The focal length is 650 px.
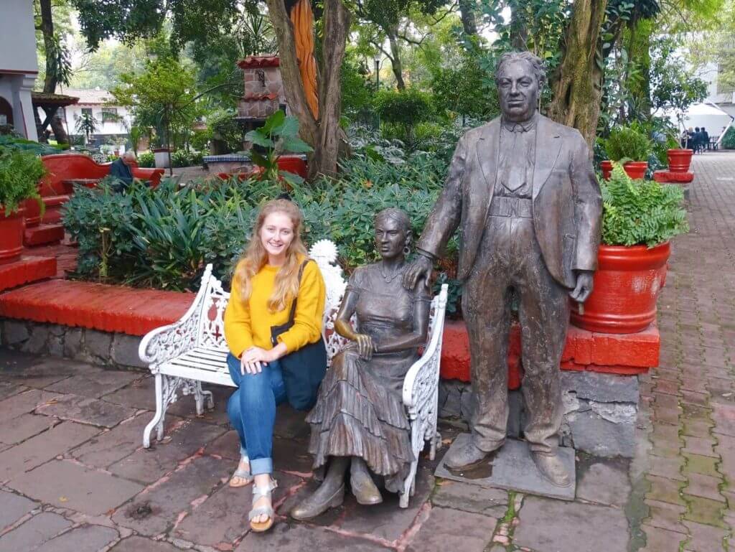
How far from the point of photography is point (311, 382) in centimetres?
314

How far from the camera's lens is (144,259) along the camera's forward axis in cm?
517

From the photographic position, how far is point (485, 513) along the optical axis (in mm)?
2840

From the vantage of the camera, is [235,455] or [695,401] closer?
[235,455]

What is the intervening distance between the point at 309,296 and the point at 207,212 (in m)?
2.39

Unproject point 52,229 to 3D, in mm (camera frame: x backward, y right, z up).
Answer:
(-7328, -3583, 530)

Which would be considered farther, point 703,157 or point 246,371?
point 703,157

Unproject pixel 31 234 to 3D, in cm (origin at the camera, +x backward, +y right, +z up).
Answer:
(-706, -368, 46)

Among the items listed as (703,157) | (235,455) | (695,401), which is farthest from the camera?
(703,157)

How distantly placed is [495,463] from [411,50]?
36.3 metres

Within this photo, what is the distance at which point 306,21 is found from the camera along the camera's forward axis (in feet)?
27.3

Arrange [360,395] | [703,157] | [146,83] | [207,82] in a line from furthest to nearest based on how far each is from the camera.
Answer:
[703,157]
[207,82]
[146,83]
[360,395]

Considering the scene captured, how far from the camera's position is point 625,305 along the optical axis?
324 centimetres

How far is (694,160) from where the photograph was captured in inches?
1067

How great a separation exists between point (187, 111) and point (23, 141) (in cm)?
1108

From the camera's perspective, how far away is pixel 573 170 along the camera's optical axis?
2.86 meters

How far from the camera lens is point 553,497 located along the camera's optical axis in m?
2.96

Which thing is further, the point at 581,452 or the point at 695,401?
the point at 695,401

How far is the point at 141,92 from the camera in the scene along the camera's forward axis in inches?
655

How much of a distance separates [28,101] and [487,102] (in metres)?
14.2

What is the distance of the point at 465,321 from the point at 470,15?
16.0m

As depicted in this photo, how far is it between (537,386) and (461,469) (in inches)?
21.6

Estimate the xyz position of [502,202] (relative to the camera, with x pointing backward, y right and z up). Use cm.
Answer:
(-289, 61, 33)
